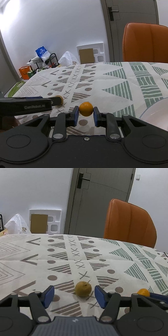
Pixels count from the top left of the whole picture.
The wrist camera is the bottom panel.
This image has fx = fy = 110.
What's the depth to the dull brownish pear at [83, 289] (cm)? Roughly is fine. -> 17 centimeters
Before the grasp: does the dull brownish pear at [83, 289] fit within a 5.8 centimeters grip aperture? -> yes
